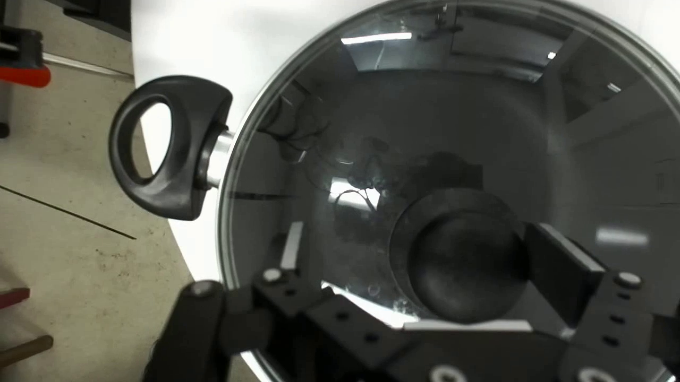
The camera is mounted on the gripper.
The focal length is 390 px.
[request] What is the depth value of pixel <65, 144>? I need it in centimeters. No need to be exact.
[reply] About 132 centimeters from the camera.
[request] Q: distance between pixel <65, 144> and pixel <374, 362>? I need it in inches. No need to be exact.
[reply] Best guess: 62 inches.
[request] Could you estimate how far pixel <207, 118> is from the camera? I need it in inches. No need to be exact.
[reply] Roughly 8 inches from the viewpoint.
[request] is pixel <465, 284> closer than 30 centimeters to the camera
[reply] yes
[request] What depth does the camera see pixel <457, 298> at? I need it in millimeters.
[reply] About 153 millimeters.
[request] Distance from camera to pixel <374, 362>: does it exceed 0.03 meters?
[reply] yes
